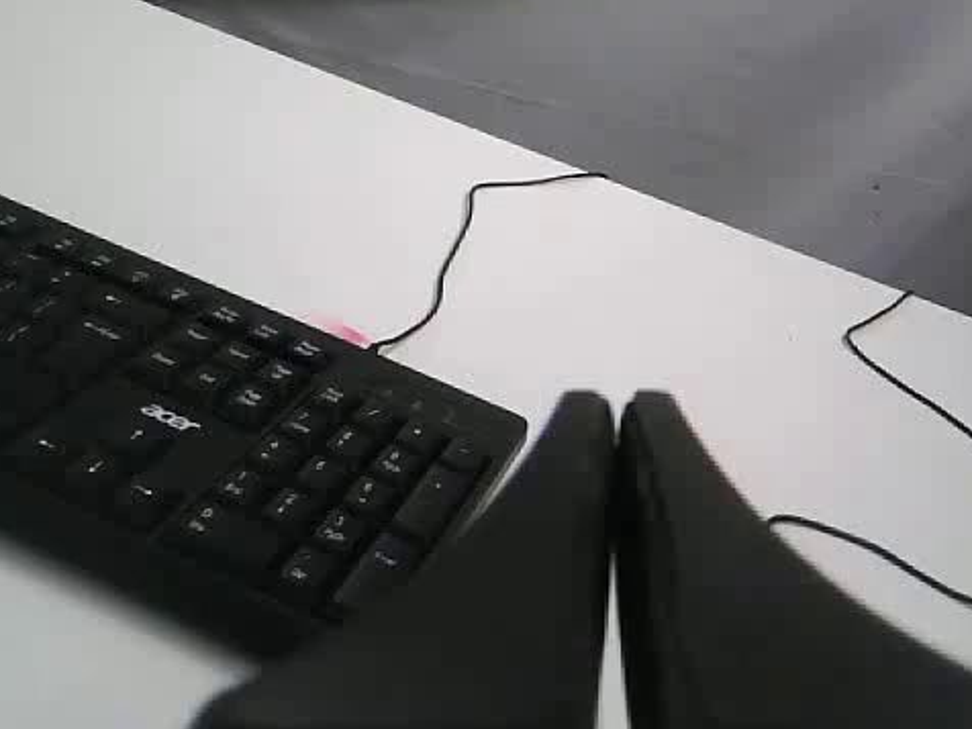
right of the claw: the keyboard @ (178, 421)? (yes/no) No.
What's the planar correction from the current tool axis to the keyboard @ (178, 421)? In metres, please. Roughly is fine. left: 0.15, down: 0.12
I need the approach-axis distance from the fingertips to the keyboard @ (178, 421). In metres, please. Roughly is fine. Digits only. 0.22
